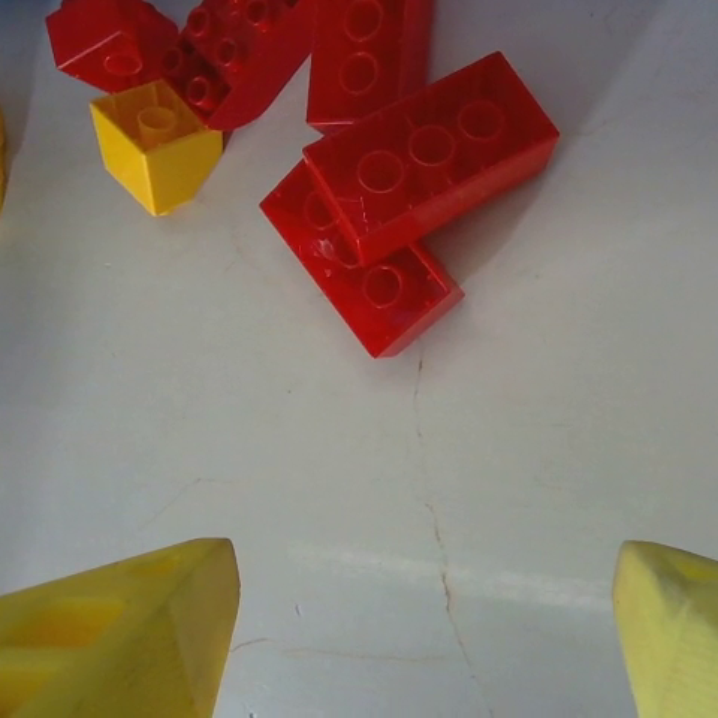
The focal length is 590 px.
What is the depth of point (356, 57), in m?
0.18
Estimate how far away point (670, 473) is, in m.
0.17
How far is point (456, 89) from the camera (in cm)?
16.4
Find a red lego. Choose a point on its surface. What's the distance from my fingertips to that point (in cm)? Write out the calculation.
Where the fingertips would meet: pixel (427, 569), depth ≈ 9.4 cm
Red lego: pixel (370, 48), depth ≈ 17.5 cm
Ahead = object depth - fingertip depth = 17.5 - 9.4 = 8.1 cm
Right of the fingertips ≈ -1.6 cm
Down from the fingertips ≈ -12.7 cm
Total distance = sqrt(ahead^2 + right^2 + down^2) = sqrt(8.1^2 + (-1.6)^2 + (-12.7)^2) = 15.1 cm
